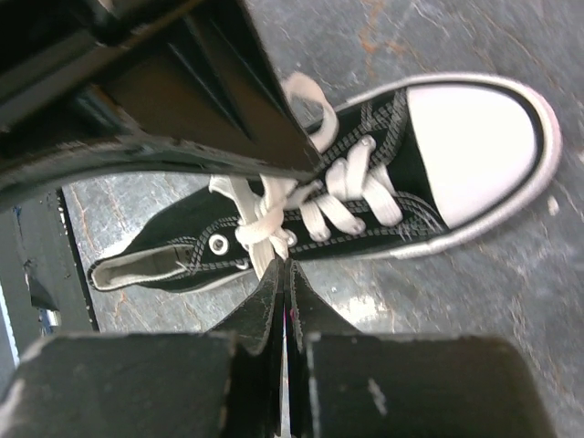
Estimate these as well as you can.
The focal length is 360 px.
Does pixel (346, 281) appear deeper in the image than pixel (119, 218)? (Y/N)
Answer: N
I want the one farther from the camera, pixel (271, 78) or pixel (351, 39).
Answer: From the camera's viewpoint, the farther of pixel (271, 78) and pixel (351, 39) is pixel (351, 39).
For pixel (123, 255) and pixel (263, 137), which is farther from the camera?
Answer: Measured from the camera, the farther of pixel (123, 255) and pixel (263, 137) is pixel (123, 255).
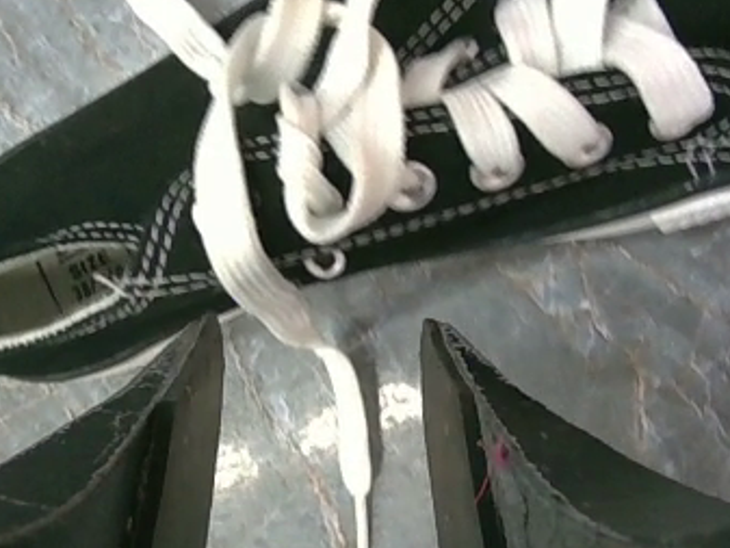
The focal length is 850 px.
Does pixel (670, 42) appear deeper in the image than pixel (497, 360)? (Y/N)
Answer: N
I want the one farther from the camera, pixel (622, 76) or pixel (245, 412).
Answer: From the camera's viewpoint, the farther of pixel (622, 76) and pixel (245, 412) is pixel (245, 412).
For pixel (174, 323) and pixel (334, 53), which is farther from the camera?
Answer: Measured from the camera, the farther of pixel (174, 323) and pixel (334, 53) is pixel (174, 323).
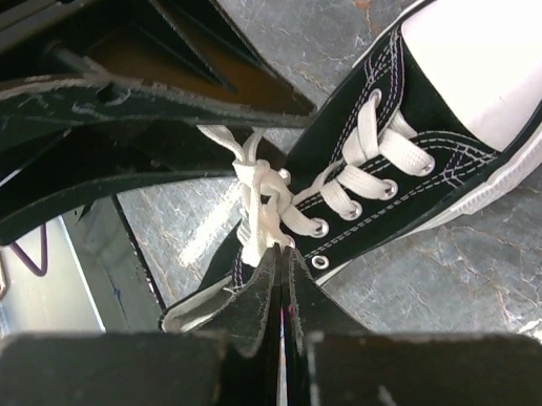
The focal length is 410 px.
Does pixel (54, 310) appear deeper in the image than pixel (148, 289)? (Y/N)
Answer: Y
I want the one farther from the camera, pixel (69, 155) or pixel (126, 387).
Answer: From the camera's viewpoint, the farther of pixel (69, 155) and pixel (126, 387) is pixel (69, 155).
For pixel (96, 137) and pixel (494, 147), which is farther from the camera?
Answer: Measured from the camera, the farther of pixel (96, 137) and pixel (494, 147) is pixel (96, 137).
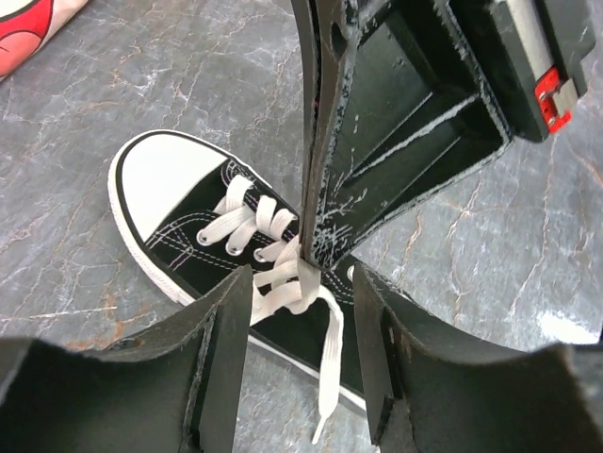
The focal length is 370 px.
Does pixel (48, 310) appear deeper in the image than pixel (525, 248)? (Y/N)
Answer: N
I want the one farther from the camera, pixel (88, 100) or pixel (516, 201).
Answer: From the camera's viewpoint, the farther of pixel (88, 100) and pixel (516, 201) is pixel (516, 201).
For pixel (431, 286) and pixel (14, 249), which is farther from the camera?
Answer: Measured from the camera, the farther of pixel (431, 286) and pixel (14, 249) is pixel (431, 286).
